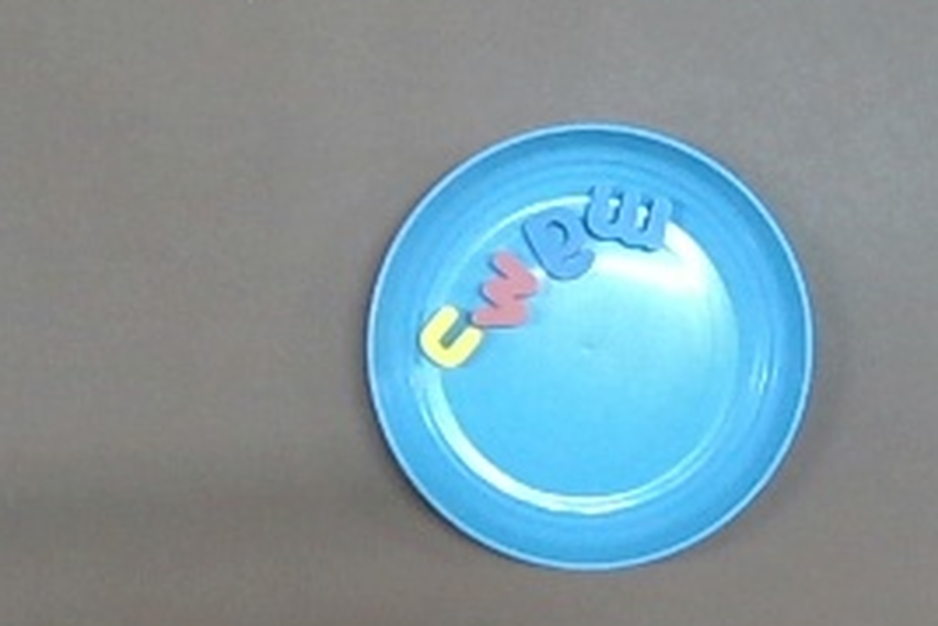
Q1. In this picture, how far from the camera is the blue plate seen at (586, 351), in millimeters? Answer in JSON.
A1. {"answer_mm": 619}

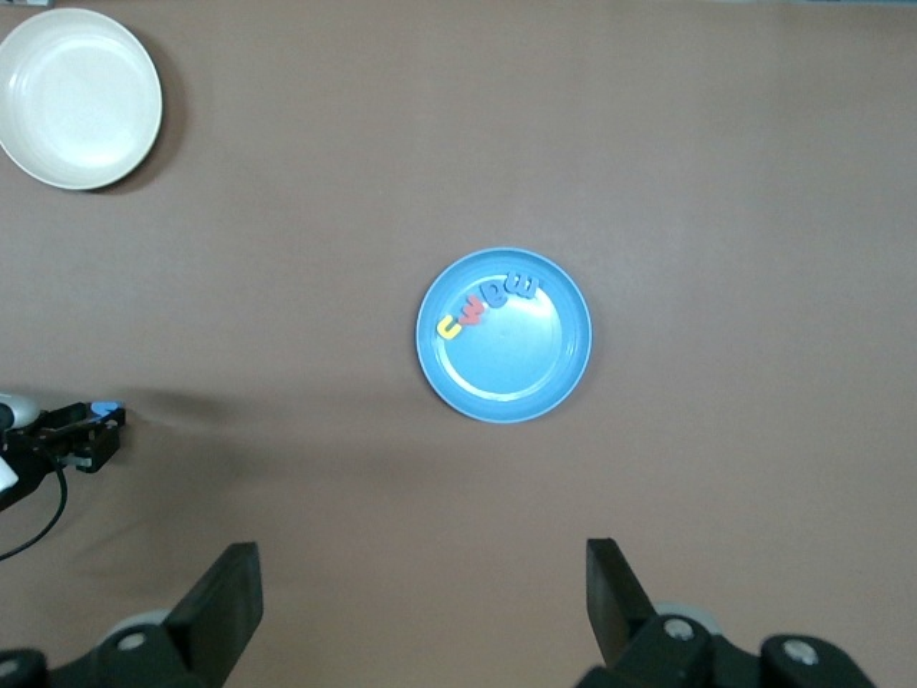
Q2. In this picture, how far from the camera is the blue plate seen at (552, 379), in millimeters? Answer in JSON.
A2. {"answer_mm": 637}

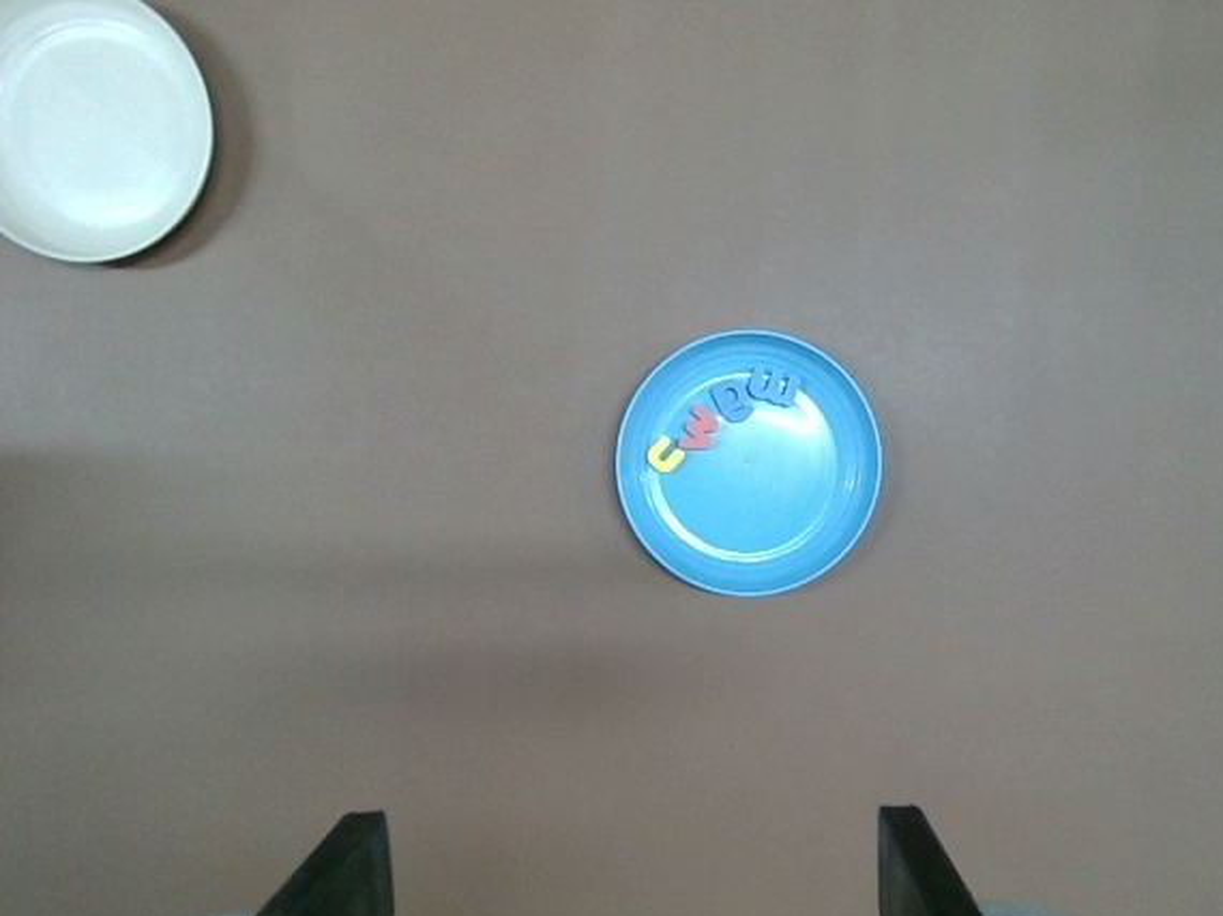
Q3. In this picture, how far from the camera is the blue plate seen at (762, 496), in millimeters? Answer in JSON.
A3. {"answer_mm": 636}

